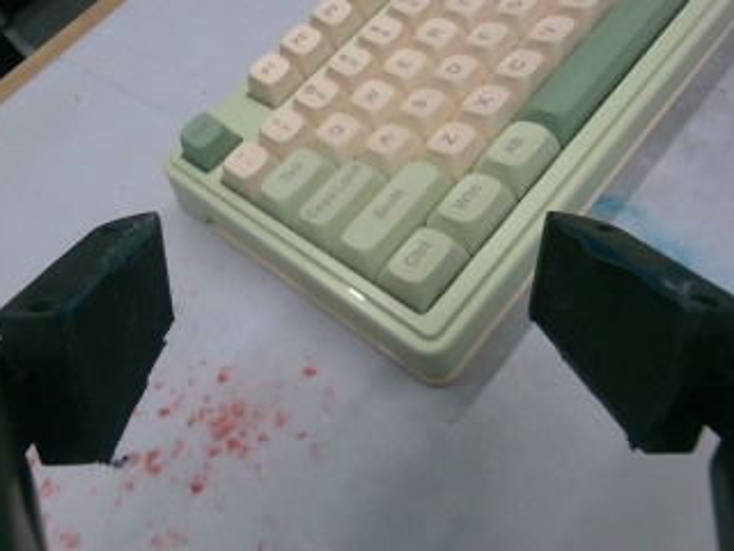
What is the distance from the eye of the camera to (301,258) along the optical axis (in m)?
0.16

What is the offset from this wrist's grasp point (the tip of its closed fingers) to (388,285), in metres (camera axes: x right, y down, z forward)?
(0.010, 0.007, 0.037)

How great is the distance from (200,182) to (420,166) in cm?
8.5

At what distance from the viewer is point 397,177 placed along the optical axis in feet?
0.52

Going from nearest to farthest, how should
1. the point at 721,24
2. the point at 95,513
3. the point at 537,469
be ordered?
the point at 537,469, the point at 95,513, the point at 721,24

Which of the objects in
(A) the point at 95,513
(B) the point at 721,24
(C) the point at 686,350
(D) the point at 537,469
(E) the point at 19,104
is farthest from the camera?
(E) the point at 19,104

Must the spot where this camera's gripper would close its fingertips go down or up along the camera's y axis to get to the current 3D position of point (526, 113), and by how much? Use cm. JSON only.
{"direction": "up", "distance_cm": 4.7}

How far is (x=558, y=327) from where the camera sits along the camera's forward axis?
9.8 cm

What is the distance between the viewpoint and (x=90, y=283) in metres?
0.07

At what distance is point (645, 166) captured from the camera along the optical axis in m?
0.17

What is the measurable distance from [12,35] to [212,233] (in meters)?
1.53

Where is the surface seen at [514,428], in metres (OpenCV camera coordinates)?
(0.040, 0.042, 0.139)

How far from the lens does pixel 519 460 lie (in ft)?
0.44

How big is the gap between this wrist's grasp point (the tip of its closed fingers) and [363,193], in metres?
0.06

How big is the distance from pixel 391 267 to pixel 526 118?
0.221 feet

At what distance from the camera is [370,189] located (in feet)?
0.53

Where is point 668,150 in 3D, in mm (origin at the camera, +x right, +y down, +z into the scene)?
(100, -42, 174)

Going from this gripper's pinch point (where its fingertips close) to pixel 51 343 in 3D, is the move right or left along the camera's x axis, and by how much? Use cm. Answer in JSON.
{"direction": "left", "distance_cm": 3.9}

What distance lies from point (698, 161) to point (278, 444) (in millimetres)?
162

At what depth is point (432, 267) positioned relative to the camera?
13.9 centimetres

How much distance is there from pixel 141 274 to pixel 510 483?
0.345 feet

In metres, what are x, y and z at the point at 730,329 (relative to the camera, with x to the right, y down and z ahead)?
(0.050, 0.007, 0.072)

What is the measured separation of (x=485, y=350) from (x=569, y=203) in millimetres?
51

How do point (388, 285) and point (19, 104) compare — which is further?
point (19, 104)

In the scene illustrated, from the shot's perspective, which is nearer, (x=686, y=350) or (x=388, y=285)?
(x=686, y=350)

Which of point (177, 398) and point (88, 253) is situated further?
point (177, 398)

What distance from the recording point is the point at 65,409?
6.9 cm
